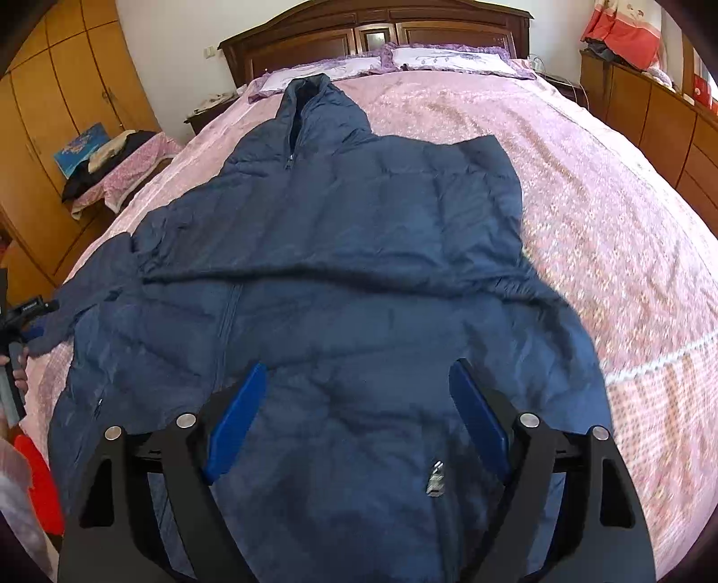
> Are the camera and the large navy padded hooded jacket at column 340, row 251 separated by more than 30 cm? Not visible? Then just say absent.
No.
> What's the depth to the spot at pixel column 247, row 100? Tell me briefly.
Approximately 109.0 cm.
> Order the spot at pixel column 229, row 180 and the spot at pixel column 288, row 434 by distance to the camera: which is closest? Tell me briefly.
That would be the spot at pixel column 288, row 434.
